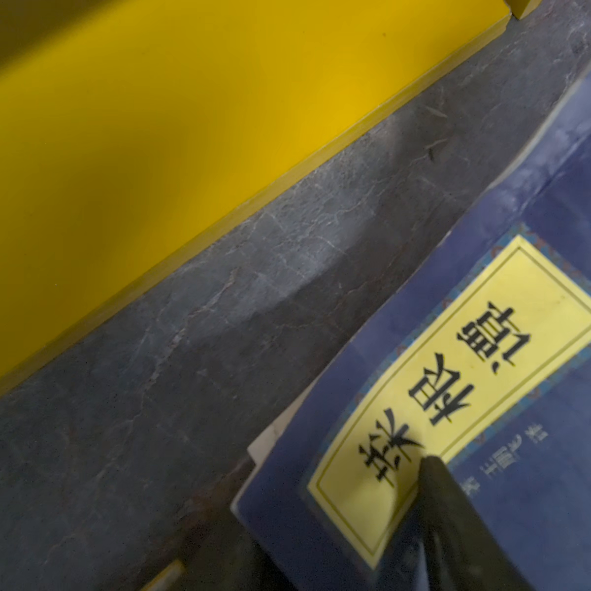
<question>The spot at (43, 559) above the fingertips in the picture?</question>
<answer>no</answer>
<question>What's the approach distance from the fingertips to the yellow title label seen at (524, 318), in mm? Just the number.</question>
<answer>13</answer>
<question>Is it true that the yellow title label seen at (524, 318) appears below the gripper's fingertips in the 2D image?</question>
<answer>no</answer>
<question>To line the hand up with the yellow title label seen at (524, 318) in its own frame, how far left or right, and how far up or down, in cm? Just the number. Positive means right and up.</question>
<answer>[4.9, 4.2]</answer>
